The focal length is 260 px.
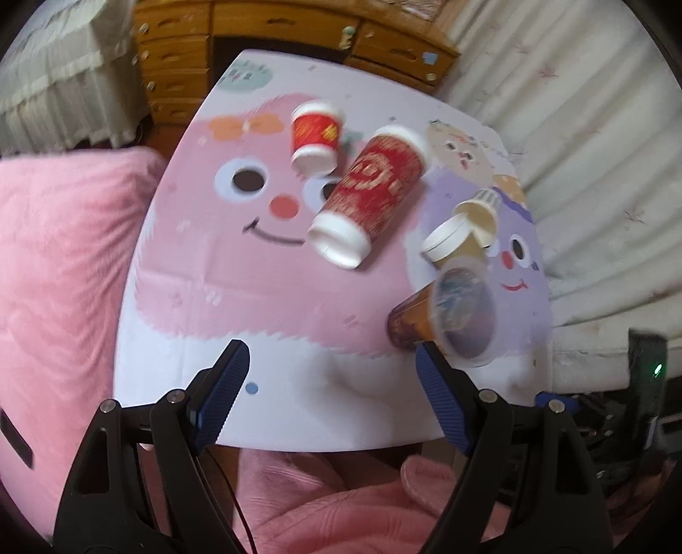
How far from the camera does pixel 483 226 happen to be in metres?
0.327

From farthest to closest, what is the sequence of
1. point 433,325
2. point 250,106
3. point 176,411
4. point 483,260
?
1. point 250,106
2. point 483,260
3. point 433,325
4. point 176,411

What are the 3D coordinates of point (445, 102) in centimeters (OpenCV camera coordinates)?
(39.8, -59.9, 74.0)

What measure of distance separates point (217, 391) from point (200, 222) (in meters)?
0.245

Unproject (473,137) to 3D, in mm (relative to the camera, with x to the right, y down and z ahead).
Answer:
(328, -312, 498)

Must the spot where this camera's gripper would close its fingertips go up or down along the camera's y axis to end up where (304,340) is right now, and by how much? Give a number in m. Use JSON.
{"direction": "down", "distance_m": 0.039}

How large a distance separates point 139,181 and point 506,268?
71.3 centimetres

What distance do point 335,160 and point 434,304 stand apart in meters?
0.207

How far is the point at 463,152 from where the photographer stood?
1.496 ft

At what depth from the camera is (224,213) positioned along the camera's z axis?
283 millimetres

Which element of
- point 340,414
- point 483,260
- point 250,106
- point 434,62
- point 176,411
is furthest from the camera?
point 434,62

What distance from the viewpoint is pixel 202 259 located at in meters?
0.260

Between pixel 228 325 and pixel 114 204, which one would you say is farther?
pixel 114 204

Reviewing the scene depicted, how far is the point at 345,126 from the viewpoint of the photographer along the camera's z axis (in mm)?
382

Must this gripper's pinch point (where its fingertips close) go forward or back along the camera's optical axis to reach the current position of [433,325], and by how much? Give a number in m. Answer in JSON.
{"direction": "forward", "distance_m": 0.055}

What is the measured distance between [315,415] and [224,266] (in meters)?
0.186

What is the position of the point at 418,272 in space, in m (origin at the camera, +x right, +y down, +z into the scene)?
(0.109, 0.005, 0.327)

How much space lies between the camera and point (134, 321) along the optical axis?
0.218 metres

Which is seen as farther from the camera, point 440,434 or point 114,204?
point 114,204

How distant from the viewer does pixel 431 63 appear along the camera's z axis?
0.675m

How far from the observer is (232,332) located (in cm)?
24.7

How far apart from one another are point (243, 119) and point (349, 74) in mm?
277

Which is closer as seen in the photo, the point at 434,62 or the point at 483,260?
the point at 483,260

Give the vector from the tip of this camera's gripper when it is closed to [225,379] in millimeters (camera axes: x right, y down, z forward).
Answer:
(-40, 6, -45)

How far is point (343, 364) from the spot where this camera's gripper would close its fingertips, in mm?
152

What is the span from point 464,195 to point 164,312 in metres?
0.478

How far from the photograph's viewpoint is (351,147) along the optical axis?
36.7 centimetres
